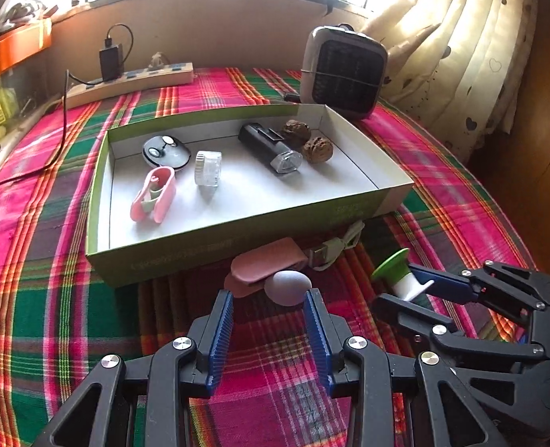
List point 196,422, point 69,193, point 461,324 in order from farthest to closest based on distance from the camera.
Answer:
point 69,193 > point 461,324 > point 196,422

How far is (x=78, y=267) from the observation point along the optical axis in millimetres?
127

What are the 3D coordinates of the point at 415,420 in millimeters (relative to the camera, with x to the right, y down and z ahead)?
(43, 59, 47)

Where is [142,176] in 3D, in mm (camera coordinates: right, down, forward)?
(-114, -41, 188)

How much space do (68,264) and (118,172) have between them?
9.6 centimetres

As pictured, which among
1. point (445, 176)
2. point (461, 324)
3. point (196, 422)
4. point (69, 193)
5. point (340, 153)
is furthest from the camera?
point (445, 176)

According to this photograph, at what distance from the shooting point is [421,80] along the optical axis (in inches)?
19.41

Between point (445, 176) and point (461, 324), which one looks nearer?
point (461, 324)

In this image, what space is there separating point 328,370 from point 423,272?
109 millimetres

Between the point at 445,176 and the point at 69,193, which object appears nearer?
the point at 69,193

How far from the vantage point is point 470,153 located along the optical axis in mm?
694

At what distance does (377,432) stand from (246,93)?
0.412 metres

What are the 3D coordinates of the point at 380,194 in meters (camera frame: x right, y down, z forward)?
(0.078, -0.022, 0.171)

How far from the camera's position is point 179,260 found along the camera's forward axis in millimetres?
128

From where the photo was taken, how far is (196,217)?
16.8 centimetres

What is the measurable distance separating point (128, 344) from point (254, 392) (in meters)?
0.073

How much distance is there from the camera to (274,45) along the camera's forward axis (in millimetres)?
479

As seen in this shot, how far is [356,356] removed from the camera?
70mm

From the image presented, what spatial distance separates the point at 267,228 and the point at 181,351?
0.086 meters

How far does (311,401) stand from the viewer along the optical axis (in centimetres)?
10.3

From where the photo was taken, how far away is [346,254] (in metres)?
0.171

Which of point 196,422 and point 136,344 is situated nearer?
point 196,422
